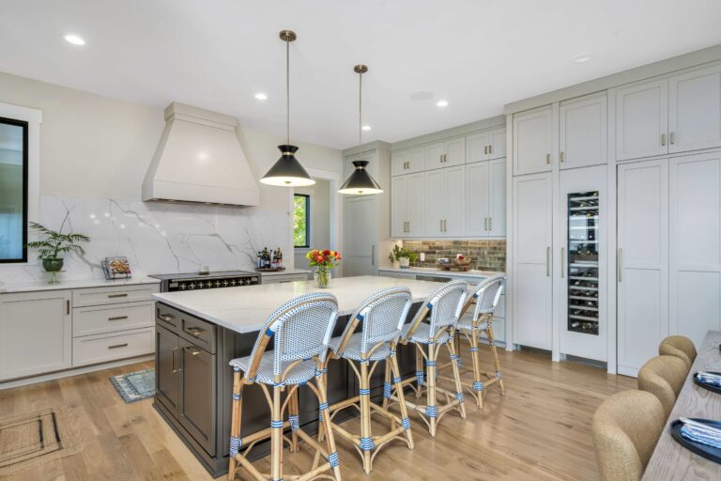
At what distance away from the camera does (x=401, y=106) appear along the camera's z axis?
4.38 metres

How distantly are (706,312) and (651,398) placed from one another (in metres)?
2.80

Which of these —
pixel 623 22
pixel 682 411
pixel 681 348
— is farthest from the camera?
pixel 623 22

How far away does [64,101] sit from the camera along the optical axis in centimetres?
384

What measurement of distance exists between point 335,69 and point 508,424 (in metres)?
3.21

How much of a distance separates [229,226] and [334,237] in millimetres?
1860

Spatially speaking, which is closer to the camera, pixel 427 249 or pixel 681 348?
pixel 681 348

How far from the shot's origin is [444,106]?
4383mm

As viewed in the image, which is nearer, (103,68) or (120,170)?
(103,68)

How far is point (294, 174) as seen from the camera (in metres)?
2.92

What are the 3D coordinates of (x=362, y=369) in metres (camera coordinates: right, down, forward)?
(0.01, 0.73, 2.14)

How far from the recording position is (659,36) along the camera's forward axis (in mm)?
2900

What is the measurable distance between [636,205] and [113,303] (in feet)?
16.7

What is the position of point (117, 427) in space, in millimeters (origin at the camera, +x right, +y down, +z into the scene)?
(-1662, 1283, 2584)

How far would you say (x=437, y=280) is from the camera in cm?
510

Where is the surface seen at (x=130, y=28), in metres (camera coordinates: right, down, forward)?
(-1.70, -1.56, 2.78)

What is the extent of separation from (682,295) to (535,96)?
237 cm

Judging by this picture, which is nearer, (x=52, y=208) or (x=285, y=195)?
(x=52, y=208)

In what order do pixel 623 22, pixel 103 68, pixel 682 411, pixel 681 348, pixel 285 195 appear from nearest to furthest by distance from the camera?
1. pixel 682 411
2. pixel 681 348
3. pixel 623 22
4. pixel 103 68
5. pixel 285 195

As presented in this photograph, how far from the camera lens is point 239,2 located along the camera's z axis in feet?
8.12

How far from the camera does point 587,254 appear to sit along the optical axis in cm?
383

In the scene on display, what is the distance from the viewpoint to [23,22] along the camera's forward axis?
2.71 metres

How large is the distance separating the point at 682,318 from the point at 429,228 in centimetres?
298
